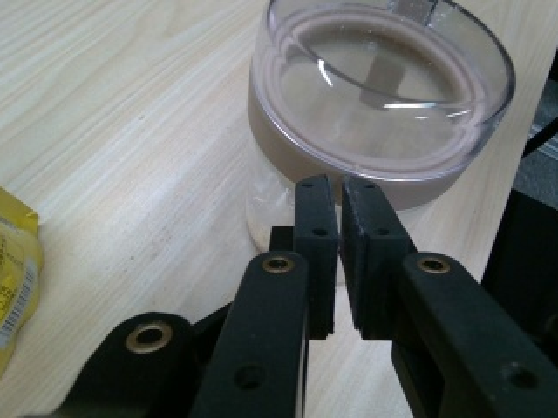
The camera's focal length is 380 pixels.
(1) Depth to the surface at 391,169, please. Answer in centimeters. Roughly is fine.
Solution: 10 cm, roughly.
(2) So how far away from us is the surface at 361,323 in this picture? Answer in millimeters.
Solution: It's 83 mm away.
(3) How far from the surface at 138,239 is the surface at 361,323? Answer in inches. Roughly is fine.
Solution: That's roughly 5 in.
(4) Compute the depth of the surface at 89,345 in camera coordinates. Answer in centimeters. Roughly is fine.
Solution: Approximately 16 cm.
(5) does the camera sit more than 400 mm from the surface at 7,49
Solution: nope
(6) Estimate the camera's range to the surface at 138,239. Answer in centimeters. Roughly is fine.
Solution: The camera is 19 cm from the surface at 138,239.
